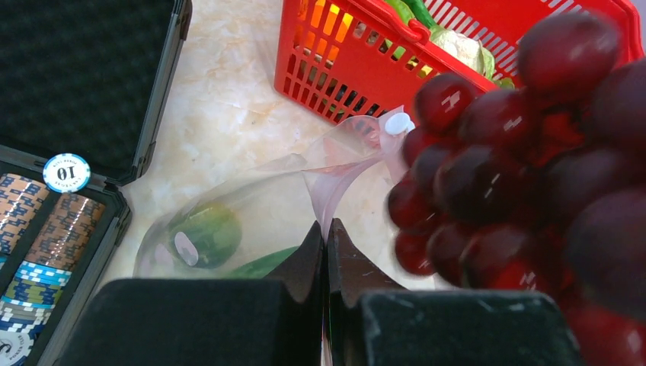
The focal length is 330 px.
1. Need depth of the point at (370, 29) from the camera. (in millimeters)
approx. 322 mm
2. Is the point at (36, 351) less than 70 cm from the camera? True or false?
true
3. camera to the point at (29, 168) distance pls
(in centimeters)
approx. 32.1 cm
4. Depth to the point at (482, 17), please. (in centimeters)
approx. 54.8 cm
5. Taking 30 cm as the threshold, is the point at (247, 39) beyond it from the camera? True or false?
true
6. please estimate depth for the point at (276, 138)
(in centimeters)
approx. 48.3 cm
